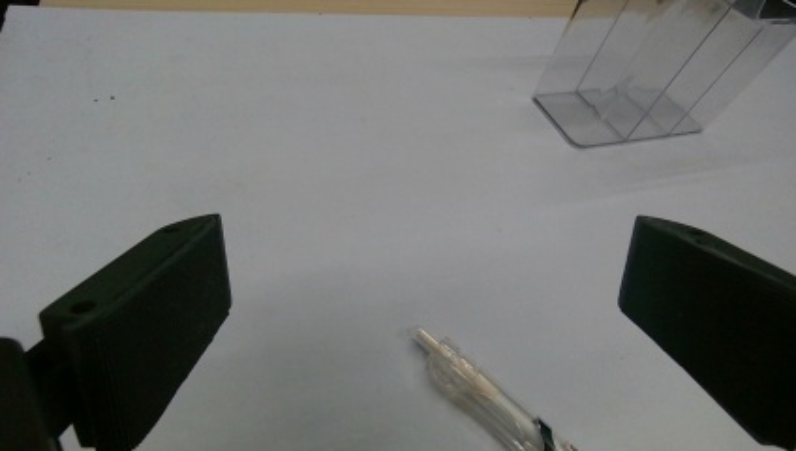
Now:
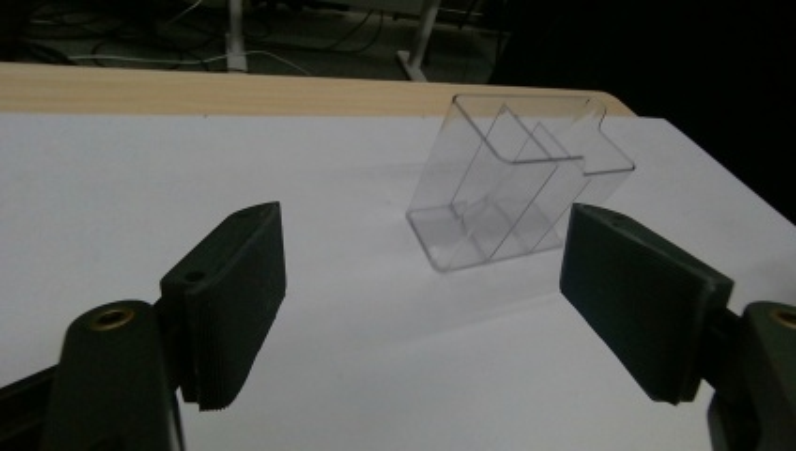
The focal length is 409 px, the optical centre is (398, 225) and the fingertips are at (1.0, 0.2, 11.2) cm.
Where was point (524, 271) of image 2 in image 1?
[664, 151]
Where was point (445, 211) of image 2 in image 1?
[573, 97]
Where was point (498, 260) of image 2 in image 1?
[636, 140]
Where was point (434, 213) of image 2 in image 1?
[562, 98]
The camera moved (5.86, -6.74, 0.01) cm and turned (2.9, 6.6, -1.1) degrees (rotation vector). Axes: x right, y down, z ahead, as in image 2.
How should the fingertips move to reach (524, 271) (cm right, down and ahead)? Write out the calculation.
Match in image 1: (664, 151)
Lens distortion: small
Without the rotation = (664, 151) rotated by (-2.9, -6.6, 1.1) degrees = (601, 181)
Disparity in y = 181 - 271 = -90 px
Pixels from centre = 181 - 225 = -44 px
Depth = (focal length * move down - pixels from centre * move ahead) / disparity = (409 * (-6.74) - (-44) * 0.01) / (-90) = (-2756.66 - (-0.44)) / (-90) = -2756.22 / (-90) = 30.6 cm
Right of the camera = (x - centre x) * depth / focal length = (524 - 398) * 30.6 / 409 = 9.4 cm
Down from the camera = (y - centre y) * depth / focal length = (271 - 225) * 30.6 / 409 = 3.4 cm
From the fingertips = (right, down, depth) - fingertips = (9.4, 3.4, 30.6) - (1.0, 0.2, 11.2) = (8.4, 3.2, 19.4) cm
Is that point where the fingertips would close? no
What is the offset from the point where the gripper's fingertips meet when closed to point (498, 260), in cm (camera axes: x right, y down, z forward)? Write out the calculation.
Match in image 1: (636, 140)
Lens distortion: small
Without the rotation = (636, 140) rotated by (-2.9, -6.6, 1.1) degrees = (576, 169)
Disparity in y = 169 - 260 = -91 px
Pixels from centre = 169 - 225 = -56 px
Depth = (focal length * move down - pixels from centre * move ahead) / disparity = (409 * (-6.74) - (-56) * 0.01) / (-91) = (-2756.66 - (-0.56)) / (-91) = -2756.1 / (-91) = 30.3 cm
Right of the camera = (x - centre x) * depth / focal length = (498 - 398) * 30.3 / 409 = 7.4 cm
Down from the camera = (y - centre y) * depth / focal length = (260 - 225) * 30.3 / 409 = 2.6 cm
From the fingertips = (right, down, depth) - fingertips = (7.4, 2.6, 30.3) - (1.0, 0.2, 11.2) = (6.4, 2.4, 19.1) cm
Is that point where the fingertips would close? no
